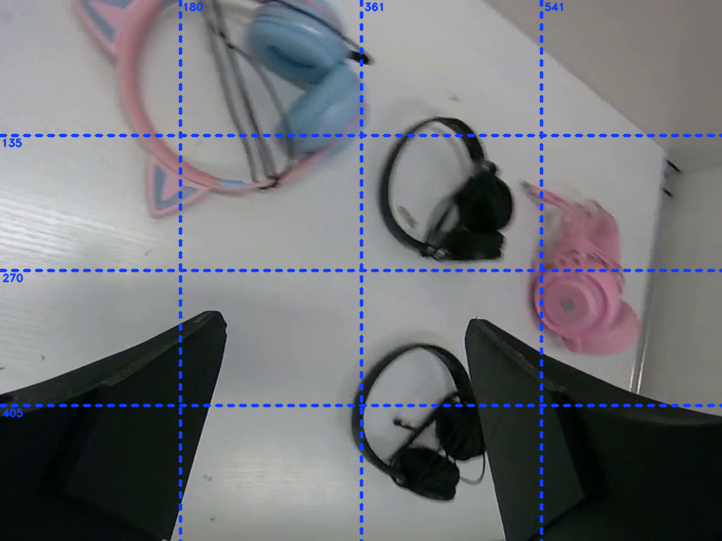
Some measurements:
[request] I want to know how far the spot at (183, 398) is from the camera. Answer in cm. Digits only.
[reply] 11.6
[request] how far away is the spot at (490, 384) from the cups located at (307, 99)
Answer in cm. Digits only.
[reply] 32.4
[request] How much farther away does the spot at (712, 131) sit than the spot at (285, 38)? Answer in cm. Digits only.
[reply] 35.9
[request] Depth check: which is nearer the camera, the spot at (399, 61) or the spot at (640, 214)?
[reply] spot at (399, 61)
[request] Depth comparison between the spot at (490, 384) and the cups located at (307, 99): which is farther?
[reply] cups located at (307, 99)
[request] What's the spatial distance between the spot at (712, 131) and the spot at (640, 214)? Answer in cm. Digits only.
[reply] 16.5
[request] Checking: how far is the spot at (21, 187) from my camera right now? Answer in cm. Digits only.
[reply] 32.5
